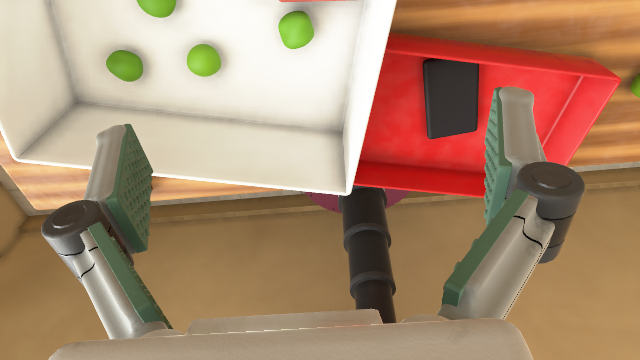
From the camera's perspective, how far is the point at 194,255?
5.492ft

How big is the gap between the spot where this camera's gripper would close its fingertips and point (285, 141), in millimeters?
594

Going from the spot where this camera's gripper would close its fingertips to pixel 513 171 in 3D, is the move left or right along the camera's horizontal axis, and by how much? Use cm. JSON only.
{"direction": "right", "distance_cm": 5.9}

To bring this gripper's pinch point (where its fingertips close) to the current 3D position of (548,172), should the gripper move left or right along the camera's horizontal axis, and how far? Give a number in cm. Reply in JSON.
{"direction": "right", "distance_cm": 6.4}

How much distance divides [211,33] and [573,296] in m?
1.404

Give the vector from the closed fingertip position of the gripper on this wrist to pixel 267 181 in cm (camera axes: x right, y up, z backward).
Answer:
(-8.3, -2.2, -48.9)

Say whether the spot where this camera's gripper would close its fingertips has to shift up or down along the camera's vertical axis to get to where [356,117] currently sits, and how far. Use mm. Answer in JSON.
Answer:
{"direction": "up", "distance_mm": 81}

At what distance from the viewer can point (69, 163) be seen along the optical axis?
61.8cm

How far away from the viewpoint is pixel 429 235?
1615 mm

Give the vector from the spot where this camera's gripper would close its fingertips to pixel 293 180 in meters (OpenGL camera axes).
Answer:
(-0.041, -0.020, -0.500)

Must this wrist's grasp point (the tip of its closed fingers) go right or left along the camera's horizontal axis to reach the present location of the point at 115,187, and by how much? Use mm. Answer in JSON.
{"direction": "left", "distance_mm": 60}

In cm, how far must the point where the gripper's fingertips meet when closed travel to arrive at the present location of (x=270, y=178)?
50.3

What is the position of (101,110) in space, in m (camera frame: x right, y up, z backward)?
(-0.419, 0.133, -0.746)

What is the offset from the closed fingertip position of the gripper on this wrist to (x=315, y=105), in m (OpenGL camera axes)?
(-0.005, 0.126, -0.605)

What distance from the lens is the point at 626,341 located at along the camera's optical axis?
1.196 meters

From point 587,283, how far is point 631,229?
1.201ft

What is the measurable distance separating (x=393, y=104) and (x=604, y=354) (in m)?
1.065

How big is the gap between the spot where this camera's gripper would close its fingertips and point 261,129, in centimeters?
62.5

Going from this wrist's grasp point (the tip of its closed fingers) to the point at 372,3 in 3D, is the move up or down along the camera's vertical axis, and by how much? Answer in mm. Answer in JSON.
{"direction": "up", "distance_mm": 248}

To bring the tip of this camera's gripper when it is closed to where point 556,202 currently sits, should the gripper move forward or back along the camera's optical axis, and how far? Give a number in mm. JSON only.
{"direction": "back", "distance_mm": 61}
